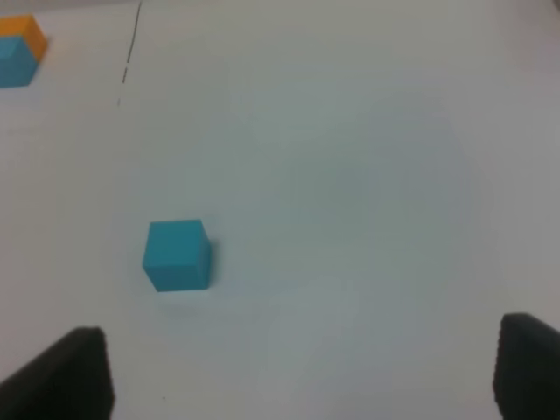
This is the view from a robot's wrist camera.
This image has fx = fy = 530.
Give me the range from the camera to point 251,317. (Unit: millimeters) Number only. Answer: 400
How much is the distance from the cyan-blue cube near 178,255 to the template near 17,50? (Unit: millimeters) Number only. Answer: 356
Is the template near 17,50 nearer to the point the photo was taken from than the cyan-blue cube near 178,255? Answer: no
